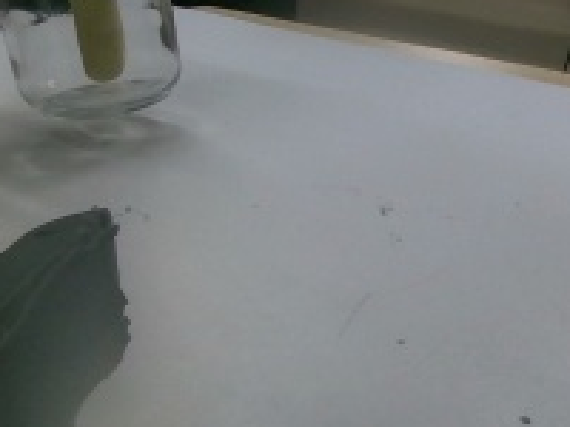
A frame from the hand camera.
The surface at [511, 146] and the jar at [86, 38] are 0.23 m apart.
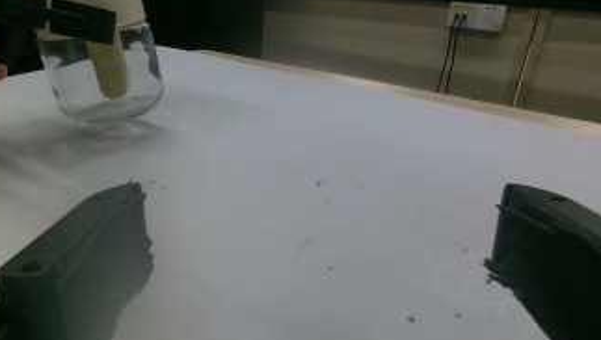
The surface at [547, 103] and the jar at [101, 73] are 1.44 m apart.
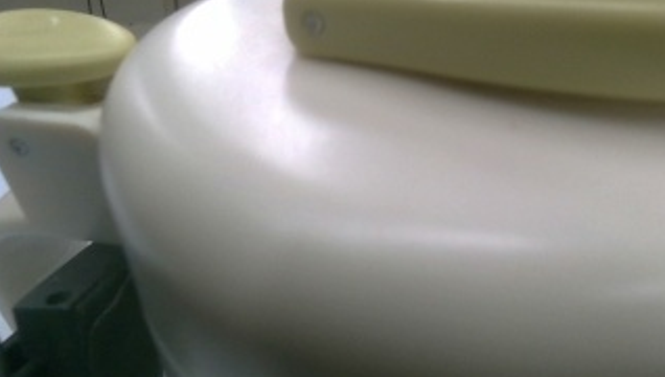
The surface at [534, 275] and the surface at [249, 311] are 0.03 m apart.
